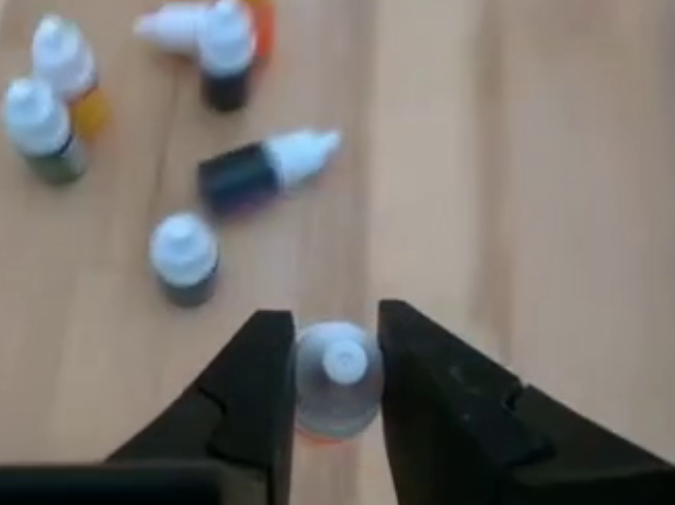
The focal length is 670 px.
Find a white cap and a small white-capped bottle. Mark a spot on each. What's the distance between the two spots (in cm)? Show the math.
White cap: at (185, 247), depth ≈ 17.8 cm
Small white-capped bottle: at (61, 50), depth ≈ 19.7 cm
Gap across the image ≈ 6.9 cm
Depth gap = 19.7 - 17.8 = 1.9 cm
Straight-line distance = sqrt(gap across the image^2 + depth gap^2) = sqrt(6.9^2 + 1.9^2) = 7.2 cm
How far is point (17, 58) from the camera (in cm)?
24.3
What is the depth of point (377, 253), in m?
0.23
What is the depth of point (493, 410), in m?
0.07
